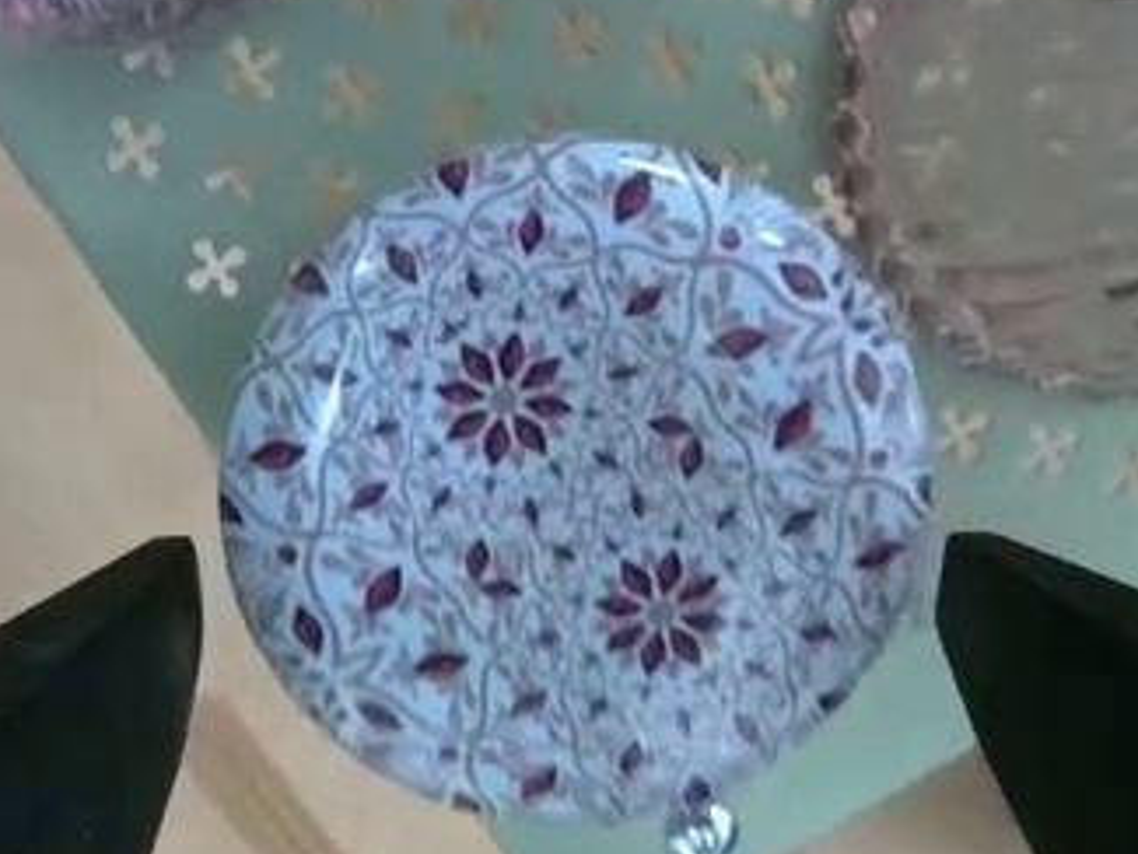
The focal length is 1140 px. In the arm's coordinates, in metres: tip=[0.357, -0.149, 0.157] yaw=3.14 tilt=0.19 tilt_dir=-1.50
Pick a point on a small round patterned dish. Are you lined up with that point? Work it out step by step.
Small round patterned dish: at (579, 460)
Spot straight below the gripper: (600, 597)
Gap right in the image ≈ -0.003 m
Gap up in the image ≈ 0.016 m
Image right, in the arm's axes = (cos(yaw), sin(yaw)) = (cos(3.14), sin(3.14)) = (-1.000, 0.002)
Image up, in the arm's axes = (-sin(yaw), cos(yaw)) = (-0.002, -1.000)
Move = gap right * image right + gap up * image up = -0.003 * (-1.000, 0.002) + 0.016 * (-0.002, -1.000) = (0.003, -0.016) m
New position = tip + move = (0.357, -0.149) + (0.003, -0.016) = (0.360, -0.165) m
Length of the move = sqrt(0.003^2 + (-0.016)^2) = 0.016 m
Lined up (within 0.02 m)? 0.016 < 0.02, so yes
